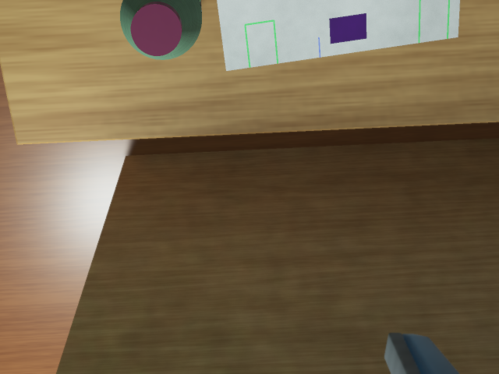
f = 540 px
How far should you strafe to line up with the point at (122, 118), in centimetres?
Left: 7.5 centimetres.

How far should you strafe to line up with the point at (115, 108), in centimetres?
Left: 8.1 centimetres.

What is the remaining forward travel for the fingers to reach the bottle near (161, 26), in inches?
Approximately 10.3 inches.

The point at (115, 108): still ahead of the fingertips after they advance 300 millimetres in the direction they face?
Yes.

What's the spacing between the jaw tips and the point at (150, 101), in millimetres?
Approximately 434 millimetres.

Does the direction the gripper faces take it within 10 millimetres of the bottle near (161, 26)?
No.

